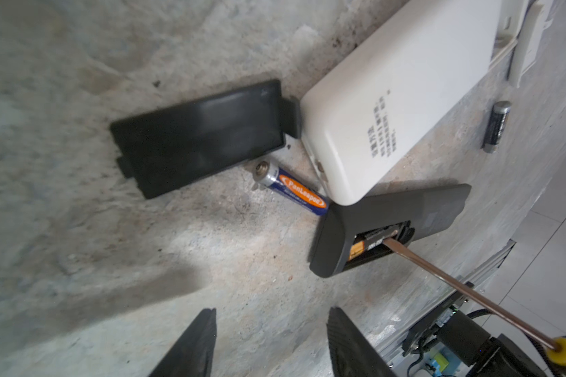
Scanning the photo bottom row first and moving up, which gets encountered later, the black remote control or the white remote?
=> the white remote
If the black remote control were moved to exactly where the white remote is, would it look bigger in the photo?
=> yes
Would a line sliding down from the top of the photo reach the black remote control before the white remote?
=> no
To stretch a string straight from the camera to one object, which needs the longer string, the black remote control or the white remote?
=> the black remote control
